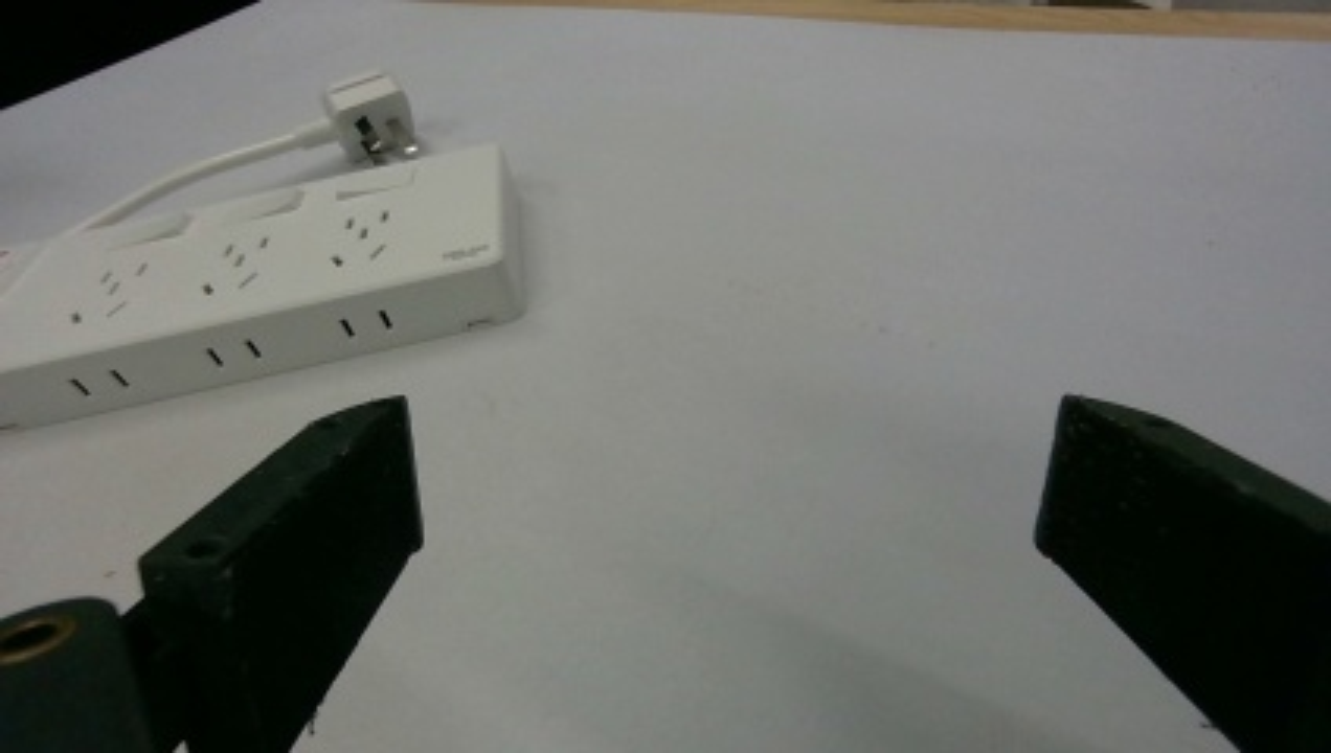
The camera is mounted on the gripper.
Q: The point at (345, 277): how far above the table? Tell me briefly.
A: Measured up from the table, the point at (345, 277) is at 2.4cm.
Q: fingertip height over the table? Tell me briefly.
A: The tool tip's height over the table is 5.6cm.
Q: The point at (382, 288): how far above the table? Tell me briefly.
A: The point at (382, 288) is 2.3cm above the table.
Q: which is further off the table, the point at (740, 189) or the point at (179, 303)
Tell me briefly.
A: The one that's higher is the point at (179, 303).
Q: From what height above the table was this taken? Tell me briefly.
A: The camera is 14.1cm above the table.
